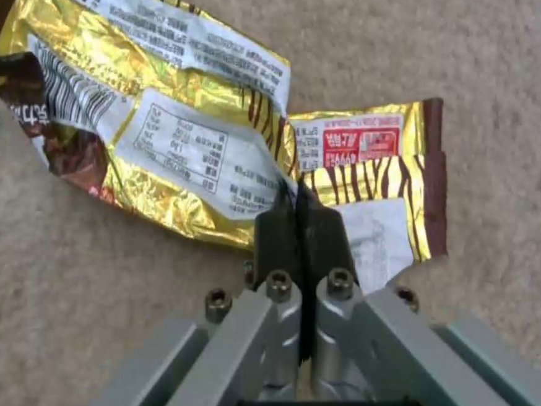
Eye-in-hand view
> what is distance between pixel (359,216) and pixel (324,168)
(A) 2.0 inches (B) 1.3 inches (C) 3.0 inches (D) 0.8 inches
(D)
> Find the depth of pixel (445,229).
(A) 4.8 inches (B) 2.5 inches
(A)
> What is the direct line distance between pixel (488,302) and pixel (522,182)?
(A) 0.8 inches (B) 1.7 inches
(B)
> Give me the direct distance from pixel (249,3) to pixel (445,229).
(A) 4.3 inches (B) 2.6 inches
(A)
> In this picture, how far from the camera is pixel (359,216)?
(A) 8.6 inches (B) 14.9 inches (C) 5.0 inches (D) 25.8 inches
(C)
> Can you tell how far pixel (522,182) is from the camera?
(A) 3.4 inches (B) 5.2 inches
(B)
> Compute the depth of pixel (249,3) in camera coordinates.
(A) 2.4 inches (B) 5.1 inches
(B)
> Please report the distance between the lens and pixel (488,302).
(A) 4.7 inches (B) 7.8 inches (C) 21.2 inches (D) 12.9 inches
(A)
